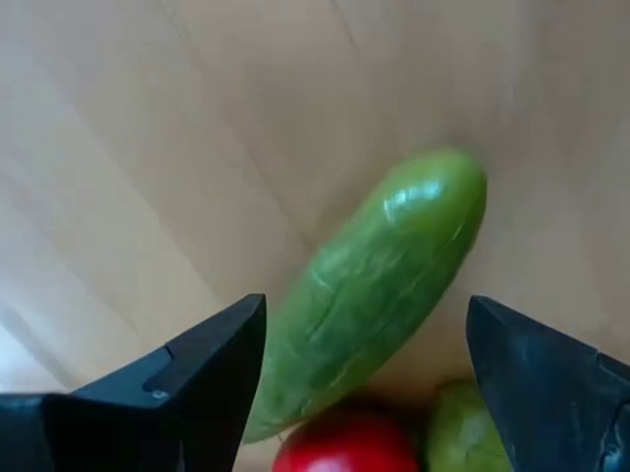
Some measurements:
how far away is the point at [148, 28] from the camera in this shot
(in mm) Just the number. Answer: 135
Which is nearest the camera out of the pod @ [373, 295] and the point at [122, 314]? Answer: pod @ [373, 295]
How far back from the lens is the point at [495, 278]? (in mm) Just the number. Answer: 166
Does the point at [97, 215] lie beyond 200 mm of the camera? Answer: nope
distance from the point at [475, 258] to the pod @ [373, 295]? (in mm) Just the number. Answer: 57
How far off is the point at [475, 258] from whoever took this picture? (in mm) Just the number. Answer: 162
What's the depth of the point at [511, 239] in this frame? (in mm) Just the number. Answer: 156
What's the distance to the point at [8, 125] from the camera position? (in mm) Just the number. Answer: 156
